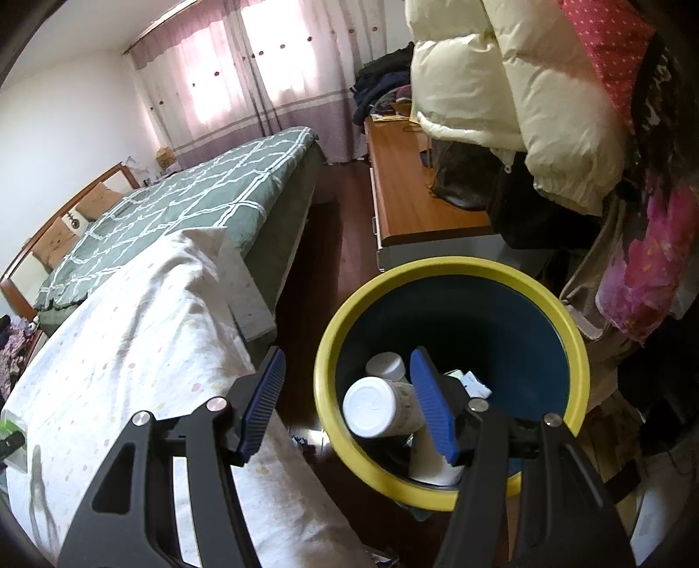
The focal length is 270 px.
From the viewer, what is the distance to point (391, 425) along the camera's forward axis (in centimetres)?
16.9

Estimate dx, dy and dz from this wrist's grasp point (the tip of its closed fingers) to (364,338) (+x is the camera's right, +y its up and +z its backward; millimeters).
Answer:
(16, -14, -131)

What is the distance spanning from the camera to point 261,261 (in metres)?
0.891

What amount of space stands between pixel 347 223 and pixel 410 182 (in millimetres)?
1093

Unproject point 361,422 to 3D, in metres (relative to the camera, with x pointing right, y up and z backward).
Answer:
(0.010, -0.098, -0.177)

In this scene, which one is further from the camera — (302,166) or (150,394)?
(302,166)

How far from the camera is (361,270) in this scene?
142.2 centimetres

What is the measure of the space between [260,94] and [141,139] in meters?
1.626

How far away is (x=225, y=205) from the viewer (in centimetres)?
89.3

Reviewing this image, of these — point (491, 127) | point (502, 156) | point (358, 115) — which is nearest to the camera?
point (491, 127)

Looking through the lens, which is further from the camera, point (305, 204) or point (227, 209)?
point (305, 204)

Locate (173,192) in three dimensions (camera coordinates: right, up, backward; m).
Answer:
(-1.179, 0.636, -1.464)

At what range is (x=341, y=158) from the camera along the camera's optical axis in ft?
8.406

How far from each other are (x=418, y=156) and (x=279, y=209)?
604 millimetres

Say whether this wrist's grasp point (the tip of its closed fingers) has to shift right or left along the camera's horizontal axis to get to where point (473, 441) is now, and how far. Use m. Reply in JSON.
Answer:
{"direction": "right", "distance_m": 0.035}

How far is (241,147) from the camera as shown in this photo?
1.842 meters

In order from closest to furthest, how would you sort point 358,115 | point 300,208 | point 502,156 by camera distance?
1. point 502,156
2. point 300,208
3. point 358,115

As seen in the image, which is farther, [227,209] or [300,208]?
[300,208]

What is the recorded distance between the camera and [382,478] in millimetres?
136

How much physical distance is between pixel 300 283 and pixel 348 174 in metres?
1.478

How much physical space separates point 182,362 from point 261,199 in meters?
0.858

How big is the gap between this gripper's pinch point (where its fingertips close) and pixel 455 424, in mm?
69

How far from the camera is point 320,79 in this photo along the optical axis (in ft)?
6.714

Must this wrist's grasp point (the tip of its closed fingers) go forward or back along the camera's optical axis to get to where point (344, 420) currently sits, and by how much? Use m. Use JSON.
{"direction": "forward", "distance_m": 0.052}

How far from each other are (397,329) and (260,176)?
3.333ft

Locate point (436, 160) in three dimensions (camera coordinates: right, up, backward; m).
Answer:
(0.209, 0.295, -0.552)

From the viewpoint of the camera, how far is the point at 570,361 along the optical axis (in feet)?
0.532
